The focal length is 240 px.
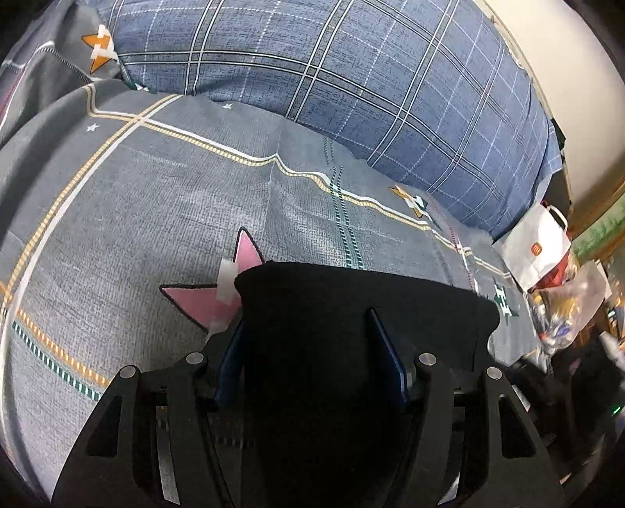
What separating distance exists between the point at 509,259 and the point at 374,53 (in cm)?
63.5

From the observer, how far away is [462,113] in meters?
0.308

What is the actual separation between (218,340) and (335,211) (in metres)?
0.147

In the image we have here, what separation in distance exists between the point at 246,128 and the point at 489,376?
27.6 cm

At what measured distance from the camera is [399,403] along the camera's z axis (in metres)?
0.069

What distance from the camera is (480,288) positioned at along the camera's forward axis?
11.42 inches

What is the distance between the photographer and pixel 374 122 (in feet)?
1.021

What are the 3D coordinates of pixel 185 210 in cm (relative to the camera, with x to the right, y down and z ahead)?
(-7.6, -2.8, 13.1)

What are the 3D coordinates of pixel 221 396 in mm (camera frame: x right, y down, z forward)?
(-29, 47, 66)

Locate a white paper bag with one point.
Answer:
(535, 246)

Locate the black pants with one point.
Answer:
(352, 313)

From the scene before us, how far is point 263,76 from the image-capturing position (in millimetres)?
242

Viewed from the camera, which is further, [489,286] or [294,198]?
[489,286]

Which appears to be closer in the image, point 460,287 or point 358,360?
point 358,360

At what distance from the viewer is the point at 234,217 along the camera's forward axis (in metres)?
0.147

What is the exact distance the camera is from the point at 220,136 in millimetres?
195

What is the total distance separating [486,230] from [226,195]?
654 millimetres

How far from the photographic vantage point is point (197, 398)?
0.060 m

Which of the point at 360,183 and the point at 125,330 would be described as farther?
the point at 360,183

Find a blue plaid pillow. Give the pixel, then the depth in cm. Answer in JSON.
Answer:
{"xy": [352, 78], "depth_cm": 25.8}
